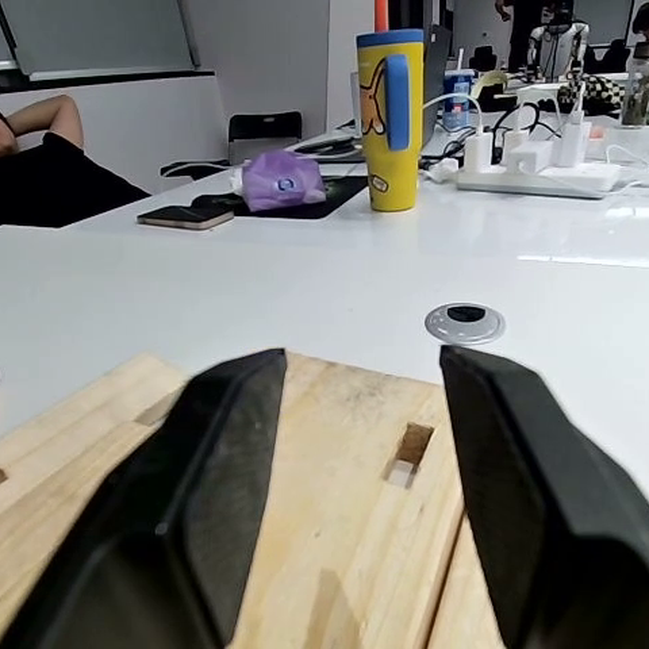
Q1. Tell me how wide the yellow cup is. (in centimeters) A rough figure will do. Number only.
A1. 8

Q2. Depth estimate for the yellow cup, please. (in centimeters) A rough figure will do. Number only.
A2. 48

